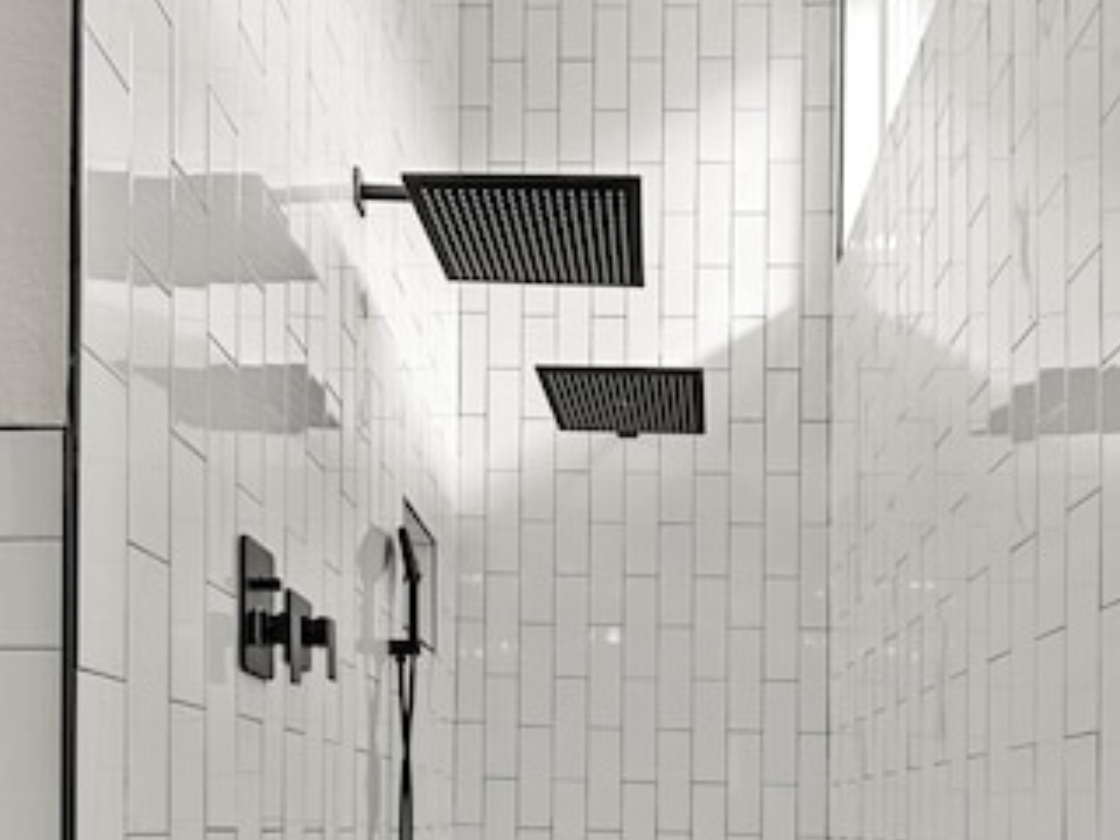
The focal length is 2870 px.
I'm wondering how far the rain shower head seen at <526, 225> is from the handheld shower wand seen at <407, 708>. 0.94 m
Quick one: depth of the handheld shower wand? 4.44 m
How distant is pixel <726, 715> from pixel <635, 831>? 0.27 m
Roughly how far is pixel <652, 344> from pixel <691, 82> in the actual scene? 0.50 m
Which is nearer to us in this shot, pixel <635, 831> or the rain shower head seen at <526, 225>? the rain shower head seen at <526, 225>
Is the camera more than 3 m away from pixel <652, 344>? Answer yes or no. yes
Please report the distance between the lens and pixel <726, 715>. 5.23 m
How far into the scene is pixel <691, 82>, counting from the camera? 5.32 m
